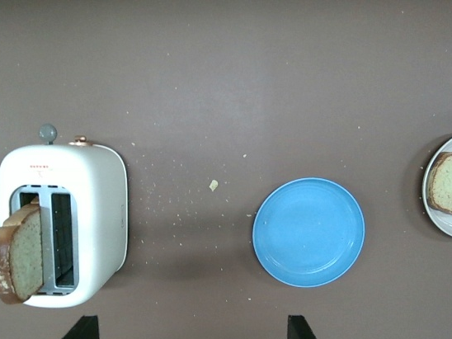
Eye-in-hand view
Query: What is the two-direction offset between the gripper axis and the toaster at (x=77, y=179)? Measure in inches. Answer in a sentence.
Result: To center the toaster at (x=77, y=179) on the tool axis, the gripper moves 6.6 in left and 2.7 in up.
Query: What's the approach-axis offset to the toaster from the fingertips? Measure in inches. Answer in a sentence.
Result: The toaster lies ahead of the gripper tips, along the gripper axis, by 9.9 in.
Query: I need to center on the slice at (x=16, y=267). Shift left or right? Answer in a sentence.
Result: The lateral correction needed for the slice at (x=16, y=267) is to the left.
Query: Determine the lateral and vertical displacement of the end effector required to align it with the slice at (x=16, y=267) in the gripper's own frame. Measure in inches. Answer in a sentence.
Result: The in-plane displacement from the gripper axis to the slice at (x=16, y=267) amounts to 8.5 in left and 1.2 in down.
